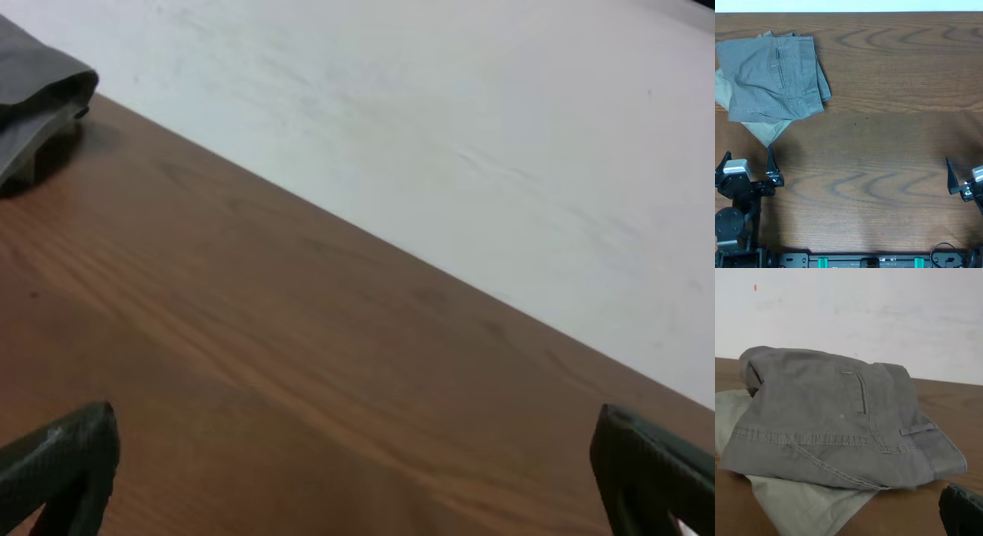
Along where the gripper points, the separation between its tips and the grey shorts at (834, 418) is seventeen centimetres.
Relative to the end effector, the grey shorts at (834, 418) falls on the right.
